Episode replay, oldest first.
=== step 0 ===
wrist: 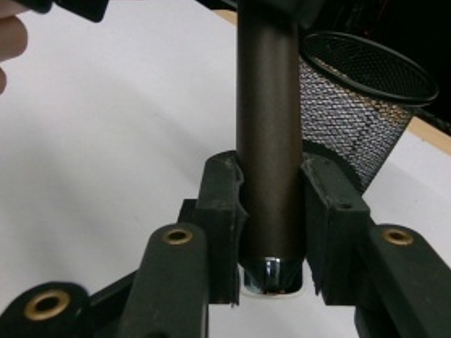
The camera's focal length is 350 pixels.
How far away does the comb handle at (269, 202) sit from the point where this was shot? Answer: 9.0 cm
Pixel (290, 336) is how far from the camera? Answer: 17.0 cm
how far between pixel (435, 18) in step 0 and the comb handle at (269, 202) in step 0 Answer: 177.9 cm
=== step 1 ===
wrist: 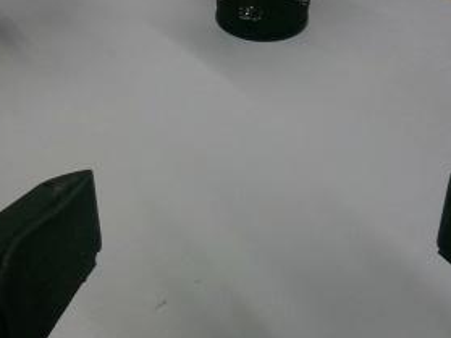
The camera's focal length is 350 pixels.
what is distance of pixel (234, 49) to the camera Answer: 28.1 cm
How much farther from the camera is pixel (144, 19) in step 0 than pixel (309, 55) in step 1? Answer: 16.0 cm
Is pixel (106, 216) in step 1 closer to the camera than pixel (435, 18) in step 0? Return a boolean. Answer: true
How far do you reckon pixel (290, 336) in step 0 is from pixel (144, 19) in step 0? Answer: 39.7 cm
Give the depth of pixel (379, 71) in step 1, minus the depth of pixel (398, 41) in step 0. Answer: -134.2 cm
